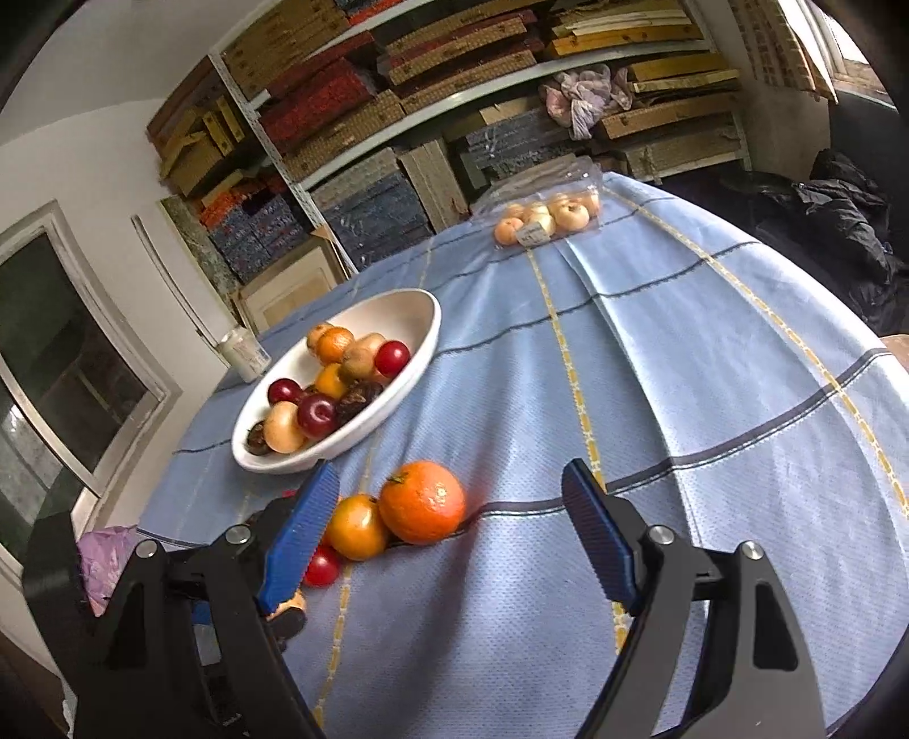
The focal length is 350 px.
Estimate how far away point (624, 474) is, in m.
0.154
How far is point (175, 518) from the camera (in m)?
0.328
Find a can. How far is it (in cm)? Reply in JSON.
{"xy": [238, 347], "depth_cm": 50.0}
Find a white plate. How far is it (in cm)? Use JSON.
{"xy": [408, 316], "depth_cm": 37.4}
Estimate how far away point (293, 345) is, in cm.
56.5
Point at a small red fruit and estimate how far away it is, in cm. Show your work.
Pixel: (392, 355)
Edge pixels: (379, 372), (404, 343)
Apparent span = √((404 - 379)² + (372 - 343)²) = 38 px
Real span ≈ 3.2 cm
Depth = focal length × real span / apparent span = 350 × 3.2 / 38 = 29.5 cm
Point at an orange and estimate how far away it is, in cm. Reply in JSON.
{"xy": [421, 501], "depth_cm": 16.4}
